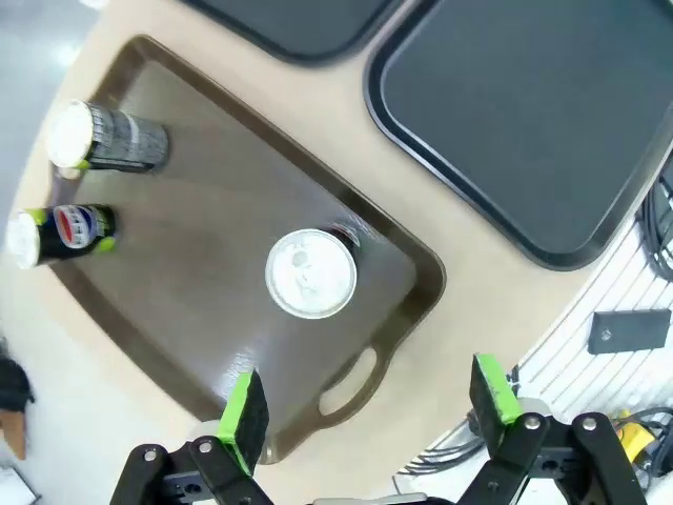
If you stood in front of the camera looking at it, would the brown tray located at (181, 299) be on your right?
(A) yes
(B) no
A
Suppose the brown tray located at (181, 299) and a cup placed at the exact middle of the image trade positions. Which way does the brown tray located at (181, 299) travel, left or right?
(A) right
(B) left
A
